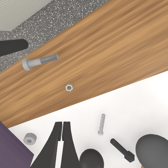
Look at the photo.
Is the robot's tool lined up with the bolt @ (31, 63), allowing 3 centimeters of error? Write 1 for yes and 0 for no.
0

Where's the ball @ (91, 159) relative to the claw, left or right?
Right, that's it.

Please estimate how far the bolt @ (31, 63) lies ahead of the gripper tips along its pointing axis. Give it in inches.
3 inches or so.

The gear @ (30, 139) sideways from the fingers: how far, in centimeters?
Close to 7 centimeters to the left.

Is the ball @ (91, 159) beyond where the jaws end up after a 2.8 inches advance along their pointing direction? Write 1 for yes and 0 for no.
0

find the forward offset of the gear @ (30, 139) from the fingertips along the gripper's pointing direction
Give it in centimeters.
7 centimeters.

